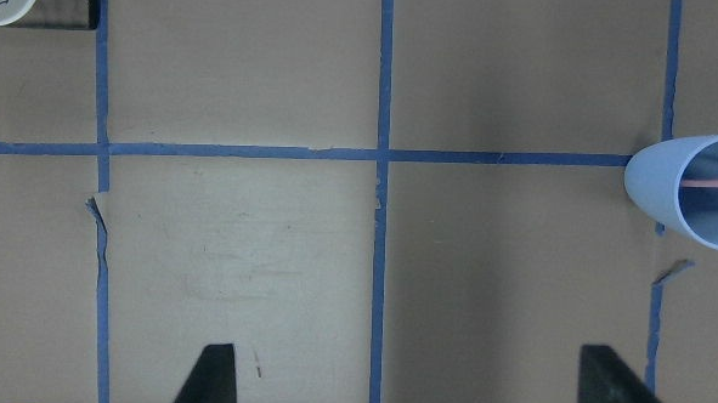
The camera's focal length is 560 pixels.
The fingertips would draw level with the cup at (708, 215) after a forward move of 0.28 m.
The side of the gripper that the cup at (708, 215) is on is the right.
